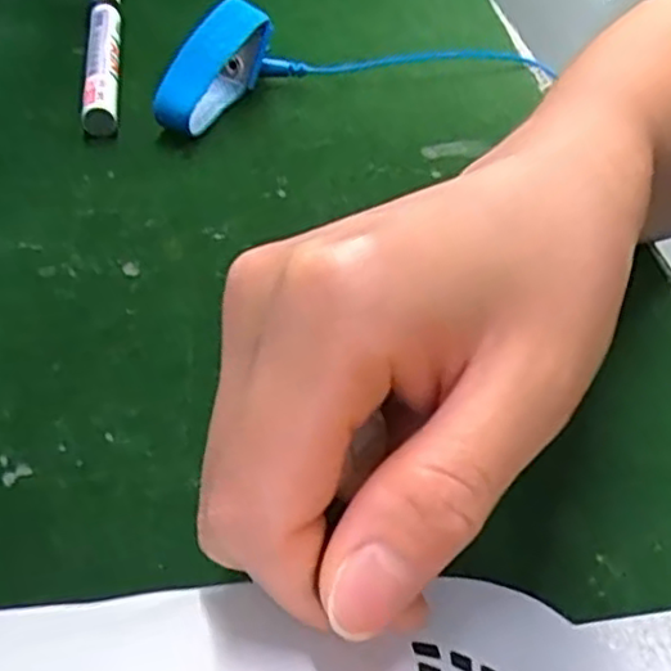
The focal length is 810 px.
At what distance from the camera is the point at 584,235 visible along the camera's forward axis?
17.2 cm

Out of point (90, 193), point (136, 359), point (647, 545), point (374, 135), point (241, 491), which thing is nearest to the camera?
point (241, 491)

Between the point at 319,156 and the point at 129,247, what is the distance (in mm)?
101

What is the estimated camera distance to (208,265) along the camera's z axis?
313 mm

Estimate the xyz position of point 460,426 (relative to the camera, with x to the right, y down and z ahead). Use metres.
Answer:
(0.022, 0.016, 0.144)

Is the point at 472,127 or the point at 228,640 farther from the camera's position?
the point at 472,127

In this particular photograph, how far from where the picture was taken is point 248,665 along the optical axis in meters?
0.140

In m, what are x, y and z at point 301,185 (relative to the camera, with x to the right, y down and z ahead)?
(-0.015, -0.063, 0.353)

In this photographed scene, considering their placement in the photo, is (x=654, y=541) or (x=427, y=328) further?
(x=654, y=541)

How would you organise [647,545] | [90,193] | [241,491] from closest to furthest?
1. [241,491]
2. [647,545]
3. [90,193]

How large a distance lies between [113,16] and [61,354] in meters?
0.221

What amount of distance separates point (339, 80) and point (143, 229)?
5.39 inches

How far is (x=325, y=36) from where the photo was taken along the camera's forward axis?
0.448m

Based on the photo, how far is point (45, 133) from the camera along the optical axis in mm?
371

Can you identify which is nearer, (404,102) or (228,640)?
(228,640)

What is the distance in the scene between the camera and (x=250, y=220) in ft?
1.105

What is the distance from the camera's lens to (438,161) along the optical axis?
1.214 ft

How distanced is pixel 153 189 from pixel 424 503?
0.797ft

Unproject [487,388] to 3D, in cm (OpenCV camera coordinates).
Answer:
(2.8, 1.0, 14.8)

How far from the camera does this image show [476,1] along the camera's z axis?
0.480 metres

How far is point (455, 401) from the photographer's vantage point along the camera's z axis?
149 mm

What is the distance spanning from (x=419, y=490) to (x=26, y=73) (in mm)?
346

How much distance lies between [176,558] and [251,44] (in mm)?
252
